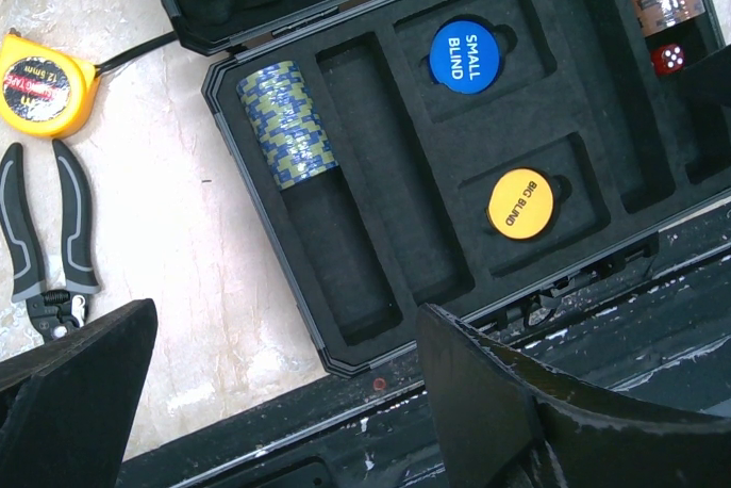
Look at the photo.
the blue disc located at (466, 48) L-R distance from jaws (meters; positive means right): 0.112
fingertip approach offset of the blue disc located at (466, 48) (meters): 0.213
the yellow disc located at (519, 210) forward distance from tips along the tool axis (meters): 0.142
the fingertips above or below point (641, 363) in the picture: above
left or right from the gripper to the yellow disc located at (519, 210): right
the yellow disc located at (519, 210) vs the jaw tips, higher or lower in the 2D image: higher
